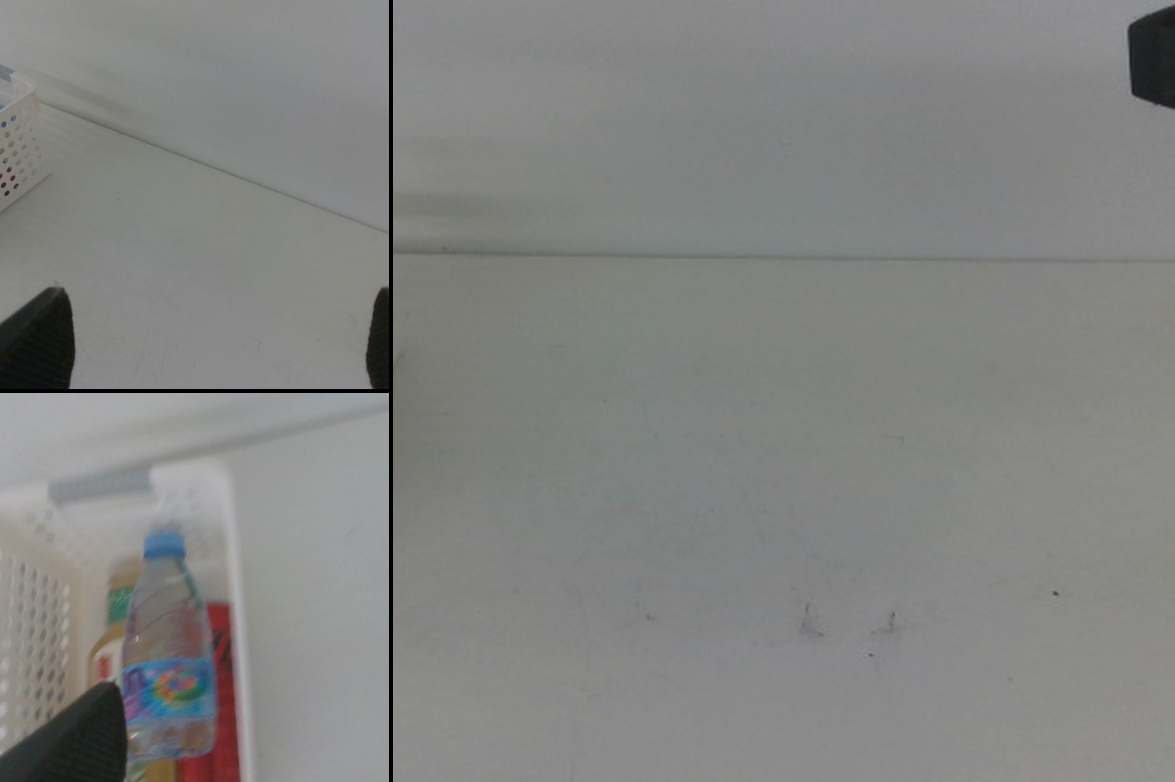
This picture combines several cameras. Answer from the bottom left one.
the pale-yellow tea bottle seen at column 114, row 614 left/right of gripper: left
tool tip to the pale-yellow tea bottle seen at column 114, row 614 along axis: 28.3 cm
